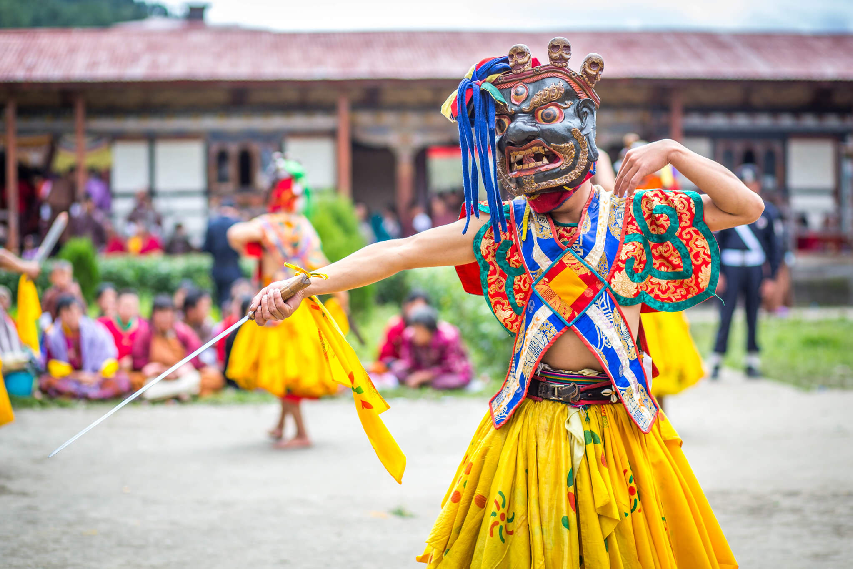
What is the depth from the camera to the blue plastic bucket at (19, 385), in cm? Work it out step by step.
Edges: (4, 379), (34, 379)
Physical size parallel to the image plane: about 27.3 cm
Size in the image = 34 - 4 = 30 px
Focal length: about 840 px
Distance = focal length * physical size / size in the image = 840 * 27.3 / 30 = 764.4 cm
